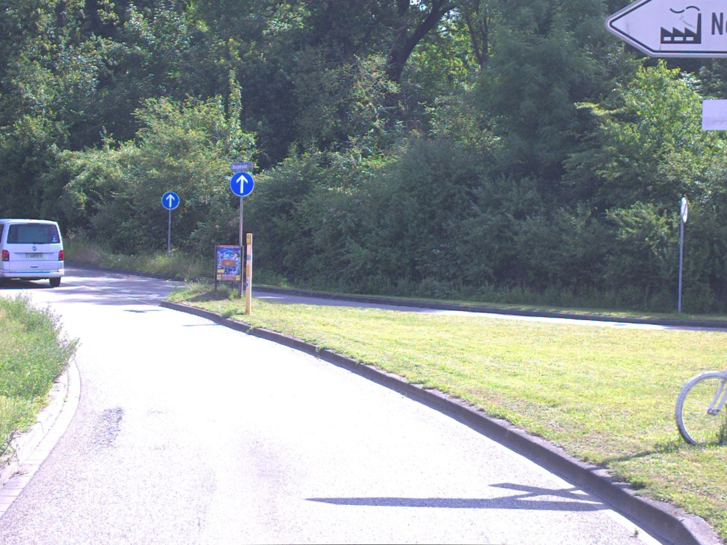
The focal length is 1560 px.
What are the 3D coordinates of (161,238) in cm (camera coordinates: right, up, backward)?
(-741, 126, -5719)

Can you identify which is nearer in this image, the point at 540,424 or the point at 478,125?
the point at 540,424

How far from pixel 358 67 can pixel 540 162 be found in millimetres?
23990

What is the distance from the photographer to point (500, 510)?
34.2 feet

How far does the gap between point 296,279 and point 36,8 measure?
82.7ft

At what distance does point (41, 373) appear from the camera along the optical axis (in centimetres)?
1702

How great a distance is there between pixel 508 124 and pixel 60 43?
2279 centimetres

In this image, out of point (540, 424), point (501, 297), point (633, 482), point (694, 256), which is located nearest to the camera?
point (633, 482)

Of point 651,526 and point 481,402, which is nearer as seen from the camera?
point 651,526

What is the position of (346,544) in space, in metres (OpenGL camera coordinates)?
(-0.10, -1.56, -8.96)

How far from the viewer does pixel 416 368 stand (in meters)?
21.2

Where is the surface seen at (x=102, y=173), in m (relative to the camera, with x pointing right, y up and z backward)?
(-10.51, 3.94, -62.56)

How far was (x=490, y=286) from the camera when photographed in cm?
4532

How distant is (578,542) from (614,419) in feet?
18.9

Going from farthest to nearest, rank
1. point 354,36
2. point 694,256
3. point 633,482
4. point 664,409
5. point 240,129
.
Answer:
point 354,36, point 240,129, point 694,256, point 664,409, point 633,482

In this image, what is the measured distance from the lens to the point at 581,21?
151 feet

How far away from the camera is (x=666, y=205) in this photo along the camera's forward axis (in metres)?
42.7

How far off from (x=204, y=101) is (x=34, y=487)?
57.6 metres

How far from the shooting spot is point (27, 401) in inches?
551

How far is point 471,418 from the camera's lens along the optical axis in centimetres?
1601

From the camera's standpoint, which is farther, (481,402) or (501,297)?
(501,297)

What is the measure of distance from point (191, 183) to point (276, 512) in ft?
148

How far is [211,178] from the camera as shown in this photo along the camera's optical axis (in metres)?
54.8
